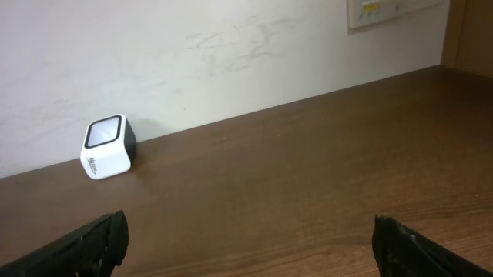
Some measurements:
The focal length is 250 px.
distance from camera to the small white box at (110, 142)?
approx. 501 mm
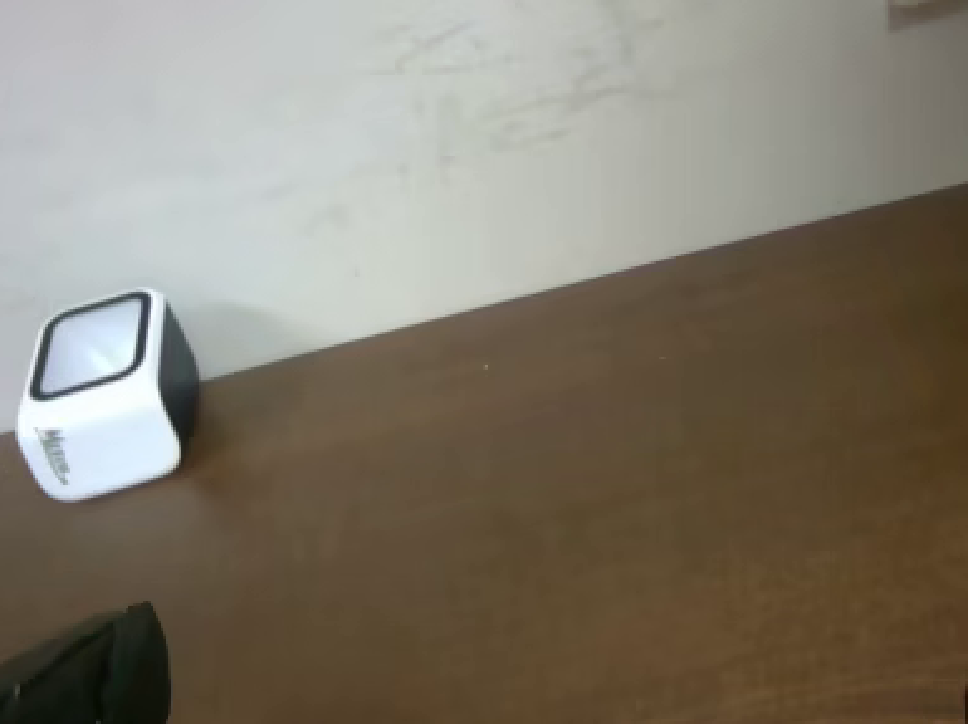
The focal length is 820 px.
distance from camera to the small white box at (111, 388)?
approx. 497 mm
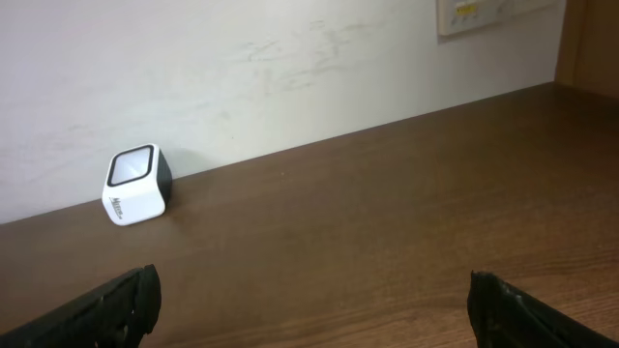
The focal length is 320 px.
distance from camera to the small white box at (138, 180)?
approx. 500 mm
